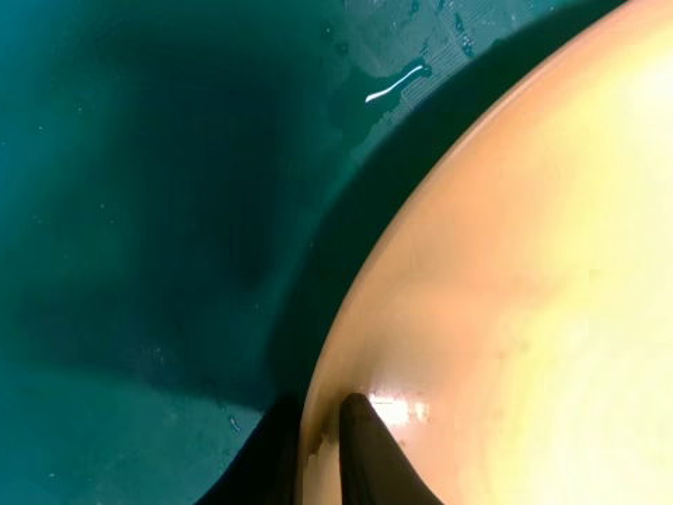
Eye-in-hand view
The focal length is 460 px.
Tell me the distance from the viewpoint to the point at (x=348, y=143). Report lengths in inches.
about 3.3 in
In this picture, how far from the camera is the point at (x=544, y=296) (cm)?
about 9.2 cm
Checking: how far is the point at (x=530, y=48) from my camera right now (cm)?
about 8.1 cm
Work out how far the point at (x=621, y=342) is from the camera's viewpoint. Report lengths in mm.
about 97 mm
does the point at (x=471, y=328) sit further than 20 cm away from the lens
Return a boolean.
false
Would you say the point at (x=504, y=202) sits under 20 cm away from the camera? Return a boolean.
true
